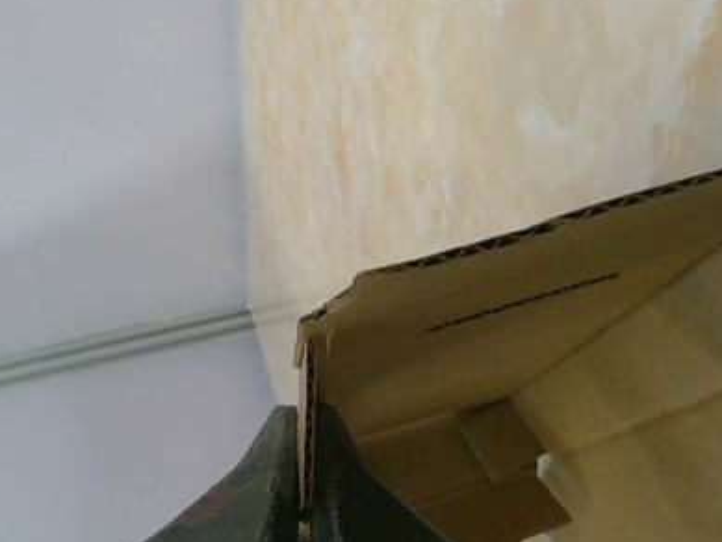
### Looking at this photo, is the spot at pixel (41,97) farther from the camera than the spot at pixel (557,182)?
Yep.

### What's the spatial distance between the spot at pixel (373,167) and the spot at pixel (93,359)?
28.8 inches.

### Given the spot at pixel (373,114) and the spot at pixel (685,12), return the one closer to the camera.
The spot at pixel (685,12).

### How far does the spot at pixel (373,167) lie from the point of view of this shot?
14.5 inches.

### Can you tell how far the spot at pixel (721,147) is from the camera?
6.0 inches.

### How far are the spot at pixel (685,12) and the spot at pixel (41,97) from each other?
23.8 inches.

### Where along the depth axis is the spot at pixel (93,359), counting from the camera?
38.3 inches.

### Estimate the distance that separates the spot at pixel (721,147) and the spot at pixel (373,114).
8.5 inches.

